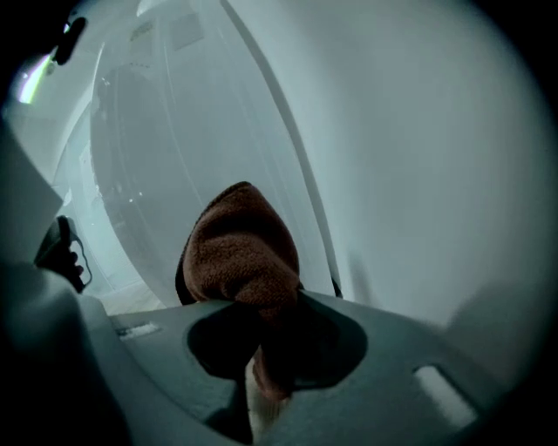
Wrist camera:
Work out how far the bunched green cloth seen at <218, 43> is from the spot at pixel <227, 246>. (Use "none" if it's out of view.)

none

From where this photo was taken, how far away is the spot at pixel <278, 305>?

7.6 cm

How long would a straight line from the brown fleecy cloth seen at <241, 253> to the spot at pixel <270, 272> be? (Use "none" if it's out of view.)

2.3 cm

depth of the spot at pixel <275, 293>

7.7 cm

